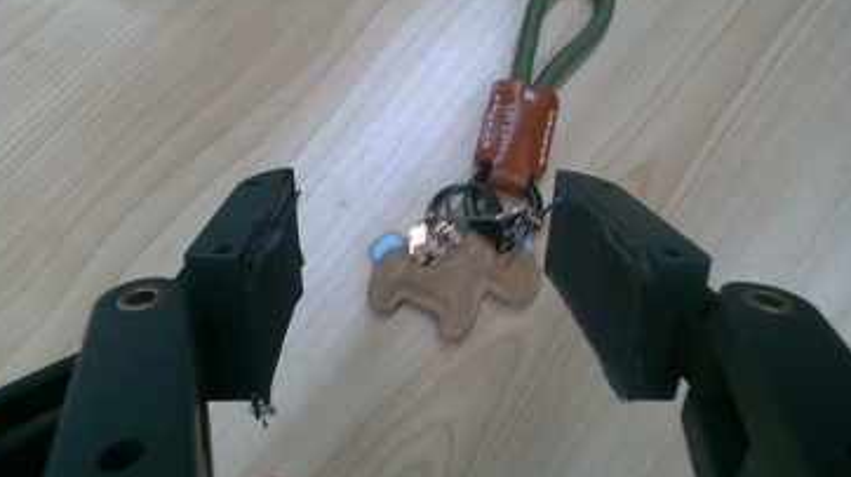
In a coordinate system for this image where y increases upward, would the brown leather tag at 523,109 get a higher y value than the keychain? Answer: yes
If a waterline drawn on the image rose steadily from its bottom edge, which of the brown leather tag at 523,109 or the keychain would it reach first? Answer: the keychain
